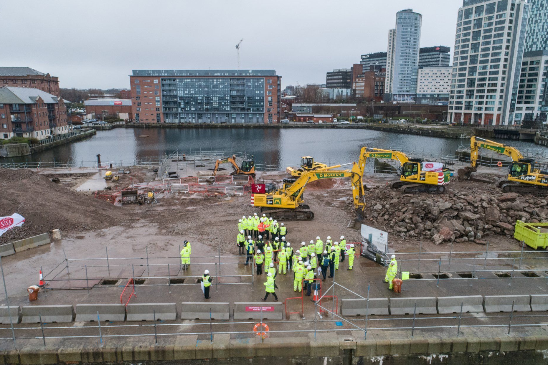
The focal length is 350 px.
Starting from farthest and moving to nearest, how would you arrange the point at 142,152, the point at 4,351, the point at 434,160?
the point at 142,152
the point at 434,160
the point at 4,351

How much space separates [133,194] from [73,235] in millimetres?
7938

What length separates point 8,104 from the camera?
63572 mm

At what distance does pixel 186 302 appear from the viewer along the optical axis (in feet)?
41.2

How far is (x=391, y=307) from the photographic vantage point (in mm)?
12795

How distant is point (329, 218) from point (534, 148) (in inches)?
2492

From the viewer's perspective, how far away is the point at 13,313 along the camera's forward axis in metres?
12.3

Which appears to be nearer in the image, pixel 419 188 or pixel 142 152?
pixel 419 188

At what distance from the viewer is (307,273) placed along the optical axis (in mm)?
13887

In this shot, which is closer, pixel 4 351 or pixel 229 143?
pixel 4 351

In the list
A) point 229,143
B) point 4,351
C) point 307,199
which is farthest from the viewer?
point 229,143

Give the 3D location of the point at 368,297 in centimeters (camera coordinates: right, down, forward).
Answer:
(322, 394, 1192)

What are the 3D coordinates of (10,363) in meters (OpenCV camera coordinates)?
(-8.47, 5.81, 11.07)

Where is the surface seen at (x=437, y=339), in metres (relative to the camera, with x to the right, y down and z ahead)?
(5.41, 5.21, 11.53)

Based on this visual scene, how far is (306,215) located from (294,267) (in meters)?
9.78

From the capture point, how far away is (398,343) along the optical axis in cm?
1142

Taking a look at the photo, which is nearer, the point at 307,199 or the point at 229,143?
the point at 307,199

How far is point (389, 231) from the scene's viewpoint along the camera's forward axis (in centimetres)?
2106

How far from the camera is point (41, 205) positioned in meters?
22.4

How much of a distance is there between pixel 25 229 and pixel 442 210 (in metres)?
24.6

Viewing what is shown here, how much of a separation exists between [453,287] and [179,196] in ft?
74.7

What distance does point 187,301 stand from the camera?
1371 centimetres

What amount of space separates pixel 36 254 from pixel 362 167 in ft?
66.3
